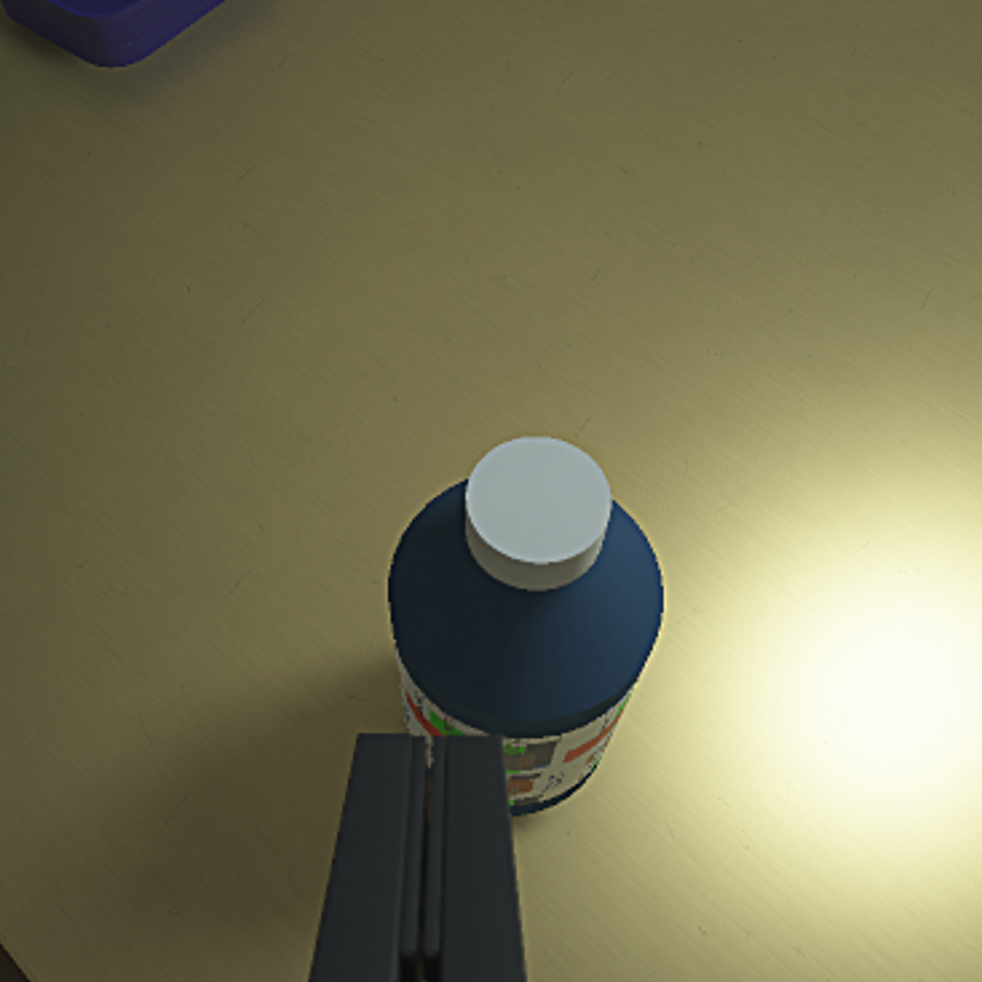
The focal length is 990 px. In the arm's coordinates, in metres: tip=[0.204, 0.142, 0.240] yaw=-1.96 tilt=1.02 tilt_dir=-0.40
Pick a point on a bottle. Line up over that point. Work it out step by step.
Bottle: at (525, 614)
Going straight down, the gripper lands at: (446, 957)
Gap right in the image ≈ 0.017 m
Gap up in the image ≈ 0.058 m
Image right, in the arm's axes = (cos(yaw), sin(yaw)) = (cos(-1.96), sin(-1.96)) = (-0.379, -0.925)
Image up, in the arm's axes = (-sin(yaw), cos(yaw)) = (0.925, -0.379)
Move = gap right · image right + gap up · image up = 0.017 · (-0.379, -0.925) + 0.058 · (0.925, -0.379) = (0.047, -0.038) m
New position = tip + move = (0.204, 0.142) + (0.047, -0.038) = (0.251, 0.104) m
Distance to move = √(0.047² + (-0.038)²) = 0.060 m
Lined up before the move (within 0.02 m)? 0.060 ≥ 0.02, so no
